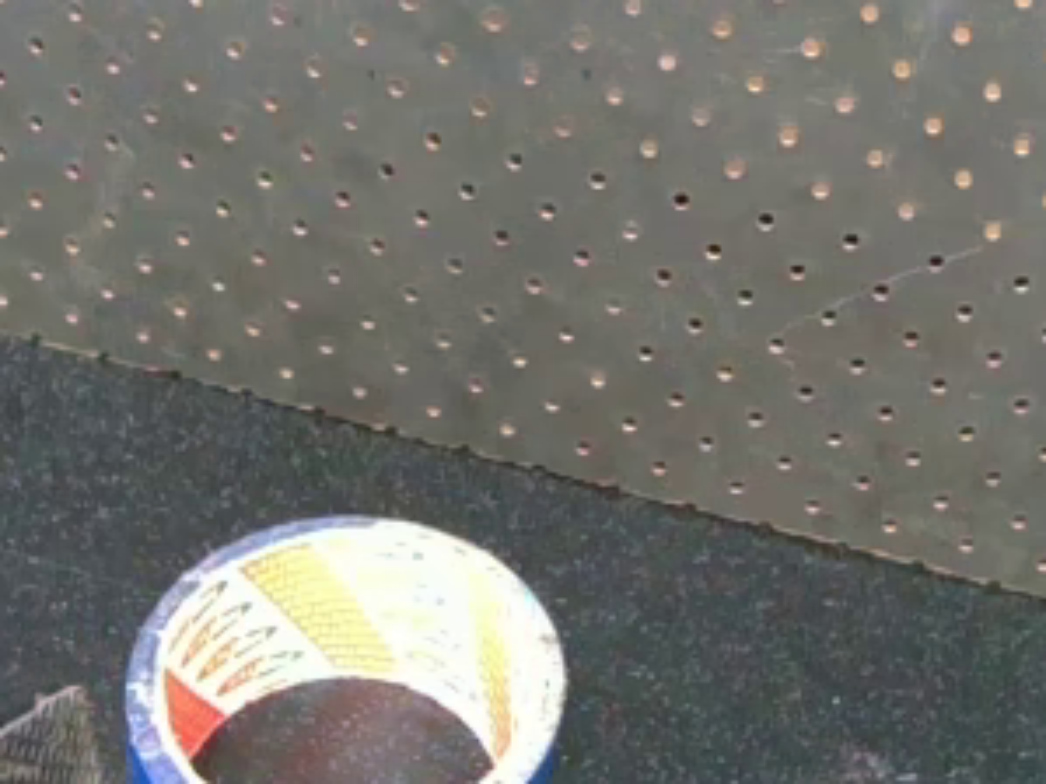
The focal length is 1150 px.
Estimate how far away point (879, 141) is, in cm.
32.1
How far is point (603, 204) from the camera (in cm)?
34.3
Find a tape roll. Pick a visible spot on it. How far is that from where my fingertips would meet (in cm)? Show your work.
Where the fingertips would meet: pixel (634, 699), depth ≈ 9.9 cm
Tape roll: pixel (330, 600), depth ≈ 27.3 cm
Ahead = object depth - fingertip depth = 27.3 - 9.9 = 17.4 cm
Right of the fingertips ≈ -7.2 cm
Down from the fingertips ≈ 3.0 cm
Distance = √(ahead² + right² + down²) = √(17.4² + (-7.2)² + 3.0²) = 19.1 cm
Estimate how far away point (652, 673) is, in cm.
31.6
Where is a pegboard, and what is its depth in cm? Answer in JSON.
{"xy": [1023, 180], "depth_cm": 31.9}
